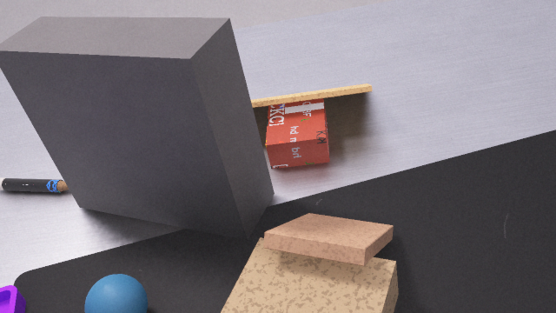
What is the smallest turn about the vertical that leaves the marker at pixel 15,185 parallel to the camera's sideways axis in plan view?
around 14 deg
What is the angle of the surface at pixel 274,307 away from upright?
around 90 deg
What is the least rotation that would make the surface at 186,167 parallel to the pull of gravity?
around 0 deg
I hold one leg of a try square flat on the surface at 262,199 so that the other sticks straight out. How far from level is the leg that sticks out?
around 0 deg
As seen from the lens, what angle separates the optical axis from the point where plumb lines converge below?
around 52 deg
